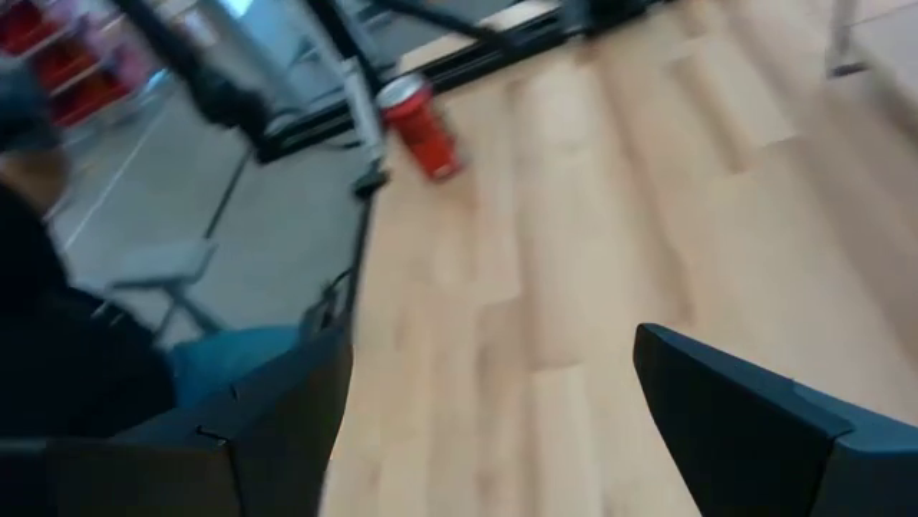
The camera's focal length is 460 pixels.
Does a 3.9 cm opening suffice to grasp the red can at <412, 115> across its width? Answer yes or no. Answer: no
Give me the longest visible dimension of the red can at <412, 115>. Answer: 13.1 cm
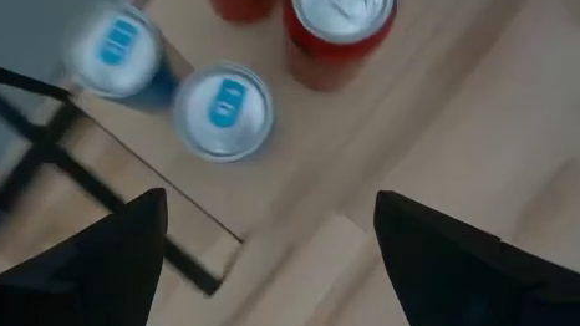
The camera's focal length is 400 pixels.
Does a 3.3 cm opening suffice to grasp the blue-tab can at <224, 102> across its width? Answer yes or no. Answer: no
